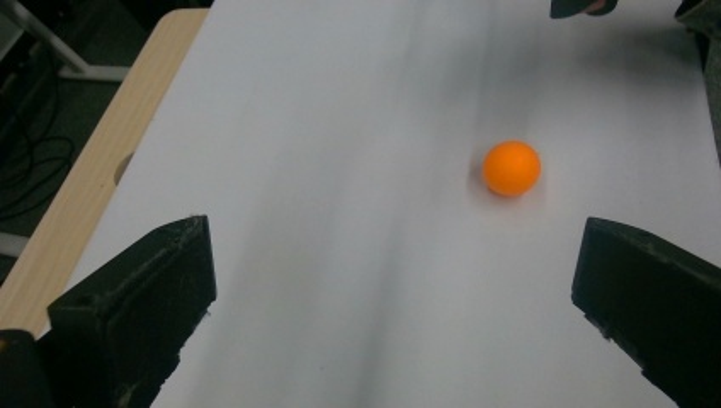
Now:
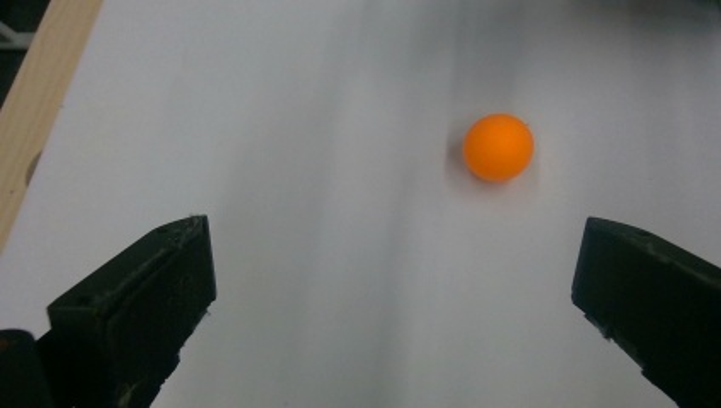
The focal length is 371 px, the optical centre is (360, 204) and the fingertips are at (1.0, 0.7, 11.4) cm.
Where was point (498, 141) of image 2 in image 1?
[510, 161]
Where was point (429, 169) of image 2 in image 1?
[453, 185]
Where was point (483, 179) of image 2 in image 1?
[498, 193]
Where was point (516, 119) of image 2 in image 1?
[527, 146]
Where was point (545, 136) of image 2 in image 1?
[552, 162]
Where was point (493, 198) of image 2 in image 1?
[507, 210]
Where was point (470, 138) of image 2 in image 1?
[488, 160]
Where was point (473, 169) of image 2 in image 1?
[490, 185]
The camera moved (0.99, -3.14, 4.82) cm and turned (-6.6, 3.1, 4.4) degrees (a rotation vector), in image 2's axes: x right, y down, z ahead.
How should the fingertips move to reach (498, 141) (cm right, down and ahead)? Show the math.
Match in image 1: (510, 161)
Lens distortion: small
Corrected for the turn = (510, 161) rotated by (6.6, -3.1, -4.4) degrees = (485, 108)
Shift in y = 108 - 141 = -33 px
Pixels from centre = 108 - 204 = -96 px
Depth = (focal length * move down - pixels from centre * move ahead) / shift = (371 * (-3.14) - (-96) * 4.82) / (-33) = (-1164.94 - (-462.72)) / (-33) = -702.22 / (-33) = 21.3 cm
Right of the camera = (x - centre x) * depth / focal length = (498 - 360) * 21.3 / 371 = 7.9 cm
Down from the camera = (y - centre y) * depth / focal length = (141 - 204) * 21.3 / 371 = -3.6 cm
From the fingertips = (right, down, depth) - fingertips = (7.9, -3.6, 21.3) - (1.0, 0.7, 11.4) = (6.9, -4.3, 9.9) cm
Would closing now pinch that exact spot? no
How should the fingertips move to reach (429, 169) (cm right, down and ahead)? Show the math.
Match in image 1: (453, 185)
Lens distortion: small
Corrected for the turn = (453, 185) rotated by (6.6, -3.1, -4.4) degrees = (430, 136)
Shift in y = 136 - 169 = -33 px
Pixels from centre = 136 - 204 = -68 px
Depth = (focal length * move down - pixels from centre * move ahead) / shift = (371 * (-3.14) - (-68) * 4.82) / (-33) = (-1164.94 - (-327.76)) / (-33) = -837.18 / (-33) = 25.4 cm
Right of the camera = (x - centre x) * depth / focal length = (429 - 360) * 25.4 / 371 = 4.7 cm
Down from the camera = (y - centre y) * depth / focal length = (169 - 204) * 25.4 / 371 = -2.4 cm
From the fingertips = (right, down, depth) - fingertips = (4.7, -2.4, 25.4) - (1.0, 0.7, 11.4) = (3.7, -3.1, 14.0) cm
Would closing now pinch that exact spot? no
